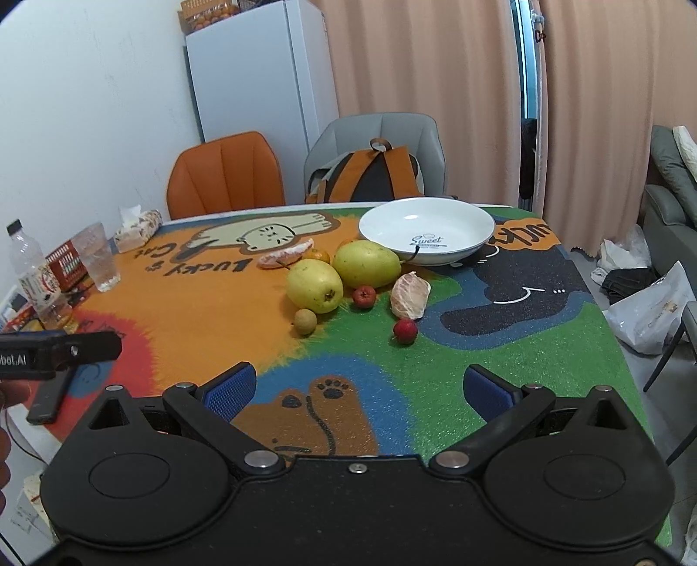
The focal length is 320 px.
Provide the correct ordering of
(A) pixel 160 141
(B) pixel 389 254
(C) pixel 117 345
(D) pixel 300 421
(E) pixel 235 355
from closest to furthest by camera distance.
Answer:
(C) pixel 117 345 → (D) pixel 300 421 → (E) pixel 235 355 → (B) pixel 389 254 → (A) pixel 160 141

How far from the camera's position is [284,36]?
0.946 m

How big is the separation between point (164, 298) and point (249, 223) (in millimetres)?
270

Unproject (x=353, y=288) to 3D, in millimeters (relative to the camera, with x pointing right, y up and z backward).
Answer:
(-6, -1, -392)

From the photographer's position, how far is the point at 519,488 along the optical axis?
0.044 metres

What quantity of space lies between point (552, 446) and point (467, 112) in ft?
5.534

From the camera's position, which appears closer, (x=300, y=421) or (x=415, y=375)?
(x=300, y=421)

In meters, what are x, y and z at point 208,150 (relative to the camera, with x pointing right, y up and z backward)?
(-0.617, 0.561, -1.147)

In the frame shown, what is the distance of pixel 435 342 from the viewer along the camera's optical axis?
0.319 metres

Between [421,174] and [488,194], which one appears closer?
[421,174]

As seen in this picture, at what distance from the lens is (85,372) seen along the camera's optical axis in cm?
32.0

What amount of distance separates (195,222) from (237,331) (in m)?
0.502

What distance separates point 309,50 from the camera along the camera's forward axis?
1.017 meters

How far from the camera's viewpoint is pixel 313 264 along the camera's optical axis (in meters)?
0.360

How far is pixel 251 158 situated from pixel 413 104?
851 millimetres

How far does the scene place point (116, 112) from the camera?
756mm

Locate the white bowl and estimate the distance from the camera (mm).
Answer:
[479,244], 395 mm

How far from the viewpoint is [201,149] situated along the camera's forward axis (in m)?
1.145
